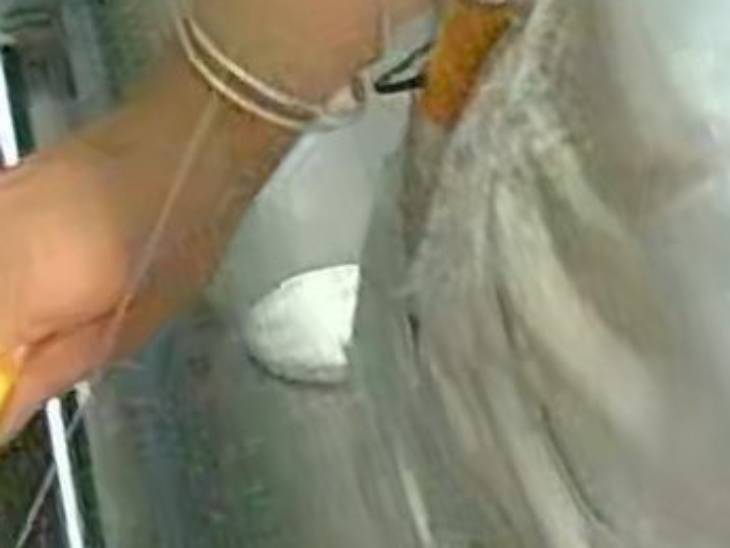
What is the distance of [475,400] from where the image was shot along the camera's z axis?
0.46m

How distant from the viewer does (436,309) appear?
0.48m

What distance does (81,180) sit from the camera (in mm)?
440

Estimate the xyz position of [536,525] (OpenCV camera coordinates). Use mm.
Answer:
(50, 75, 449)

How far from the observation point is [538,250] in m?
0.35

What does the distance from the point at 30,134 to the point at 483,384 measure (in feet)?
3.03

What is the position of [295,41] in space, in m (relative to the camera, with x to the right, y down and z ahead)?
(-0.022, -0.072, 0.457)

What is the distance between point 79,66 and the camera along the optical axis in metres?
1.32

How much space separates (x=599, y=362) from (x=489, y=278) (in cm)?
8.1

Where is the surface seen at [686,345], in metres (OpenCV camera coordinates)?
(0.058, 0.013, 0.279)

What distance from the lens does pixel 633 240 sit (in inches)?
11.37

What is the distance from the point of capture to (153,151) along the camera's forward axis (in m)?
0.45

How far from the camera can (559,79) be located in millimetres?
317

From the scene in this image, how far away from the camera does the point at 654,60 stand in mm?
266

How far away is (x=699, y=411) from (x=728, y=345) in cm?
2.3
